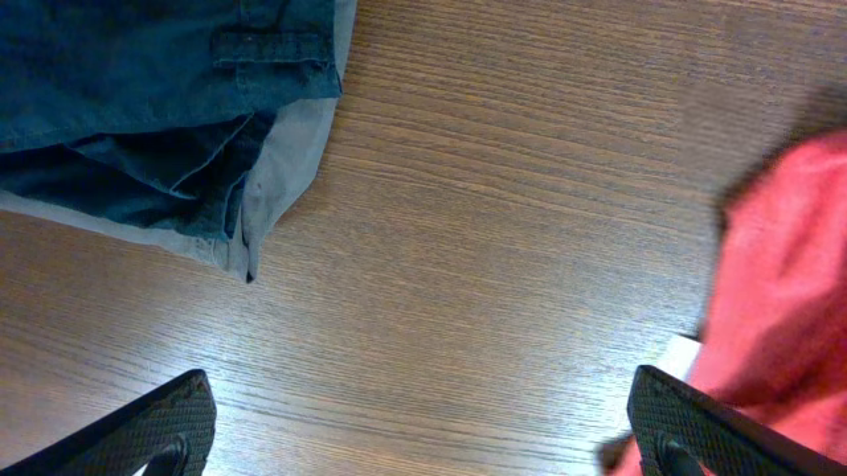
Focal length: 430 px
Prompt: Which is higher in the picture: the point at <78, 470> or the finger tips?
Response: The finger tips

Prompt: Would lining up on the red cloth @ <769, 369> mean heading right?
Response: Yes

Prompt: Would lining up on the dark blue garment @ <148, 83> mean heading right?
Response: No

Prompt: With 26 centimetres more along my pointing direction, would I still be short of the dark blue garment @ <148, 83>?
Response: No

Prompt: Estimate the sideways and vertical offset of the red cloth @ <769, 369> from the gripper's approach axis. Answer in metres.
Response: 0.19 metres to the right and 0.09 metres down

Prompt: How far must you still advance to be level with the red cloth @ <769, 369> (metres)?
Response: 0.11 metres

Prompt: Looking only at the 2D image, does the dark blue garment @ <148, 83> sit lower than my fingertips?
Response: No

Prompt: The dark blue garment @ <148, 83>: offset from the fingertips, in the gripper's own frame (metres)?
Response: 0.11 metres to the left, 0.05 metres up and 0.11 metres forward

